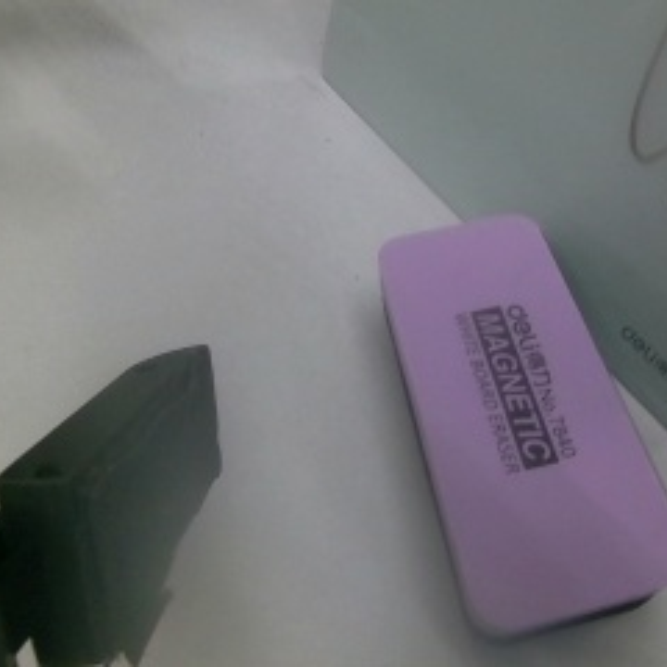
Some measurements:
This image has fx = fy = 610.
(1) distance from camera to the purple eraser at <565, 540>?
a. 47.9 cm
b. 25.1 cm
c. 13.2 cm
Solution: c. 13.2 cm
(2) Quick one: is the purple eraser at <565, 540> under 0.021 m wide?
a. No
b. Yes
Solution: a. No
